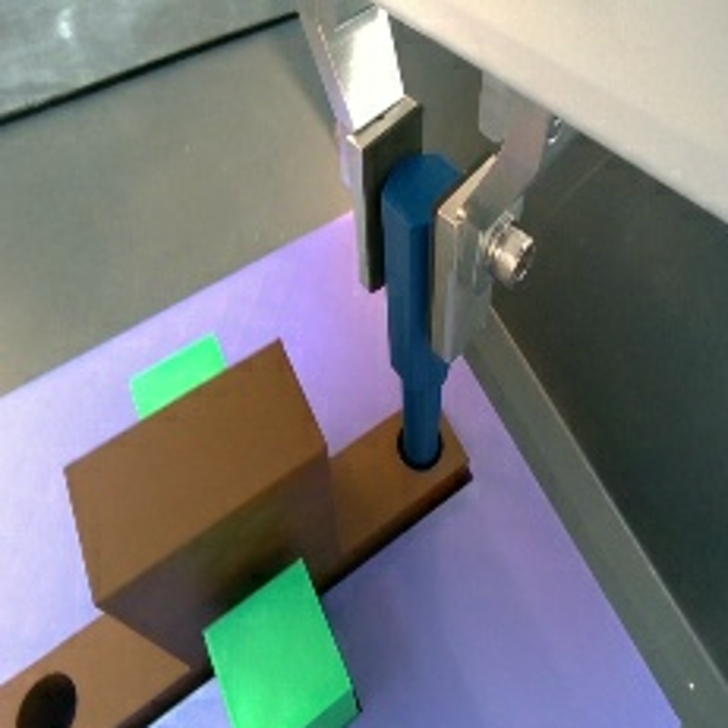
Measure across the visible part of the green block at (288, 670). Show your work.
Actual span ≈ 3.0 cm
Edges: (224, 696), (335, 652)
Span in the image = √((335 − 224)² + (696 − 652)²) = 119 px
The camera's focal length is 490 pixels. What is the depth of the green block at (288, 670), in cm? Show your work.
Depth = focal length × actual span ÷ span in the image = 490 × 3.0 ÷ 119 = 12.4 cm
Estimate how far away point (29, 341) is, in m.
0.29
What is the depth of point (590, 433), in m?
0.27
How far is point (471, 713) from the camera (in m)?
0.18
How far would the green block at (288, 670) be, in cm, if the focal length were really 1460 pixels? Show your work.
Depth = focal length × actual span ÷ span in the image = 1460 × 3.0 ÷ 119 = 36.8 cm
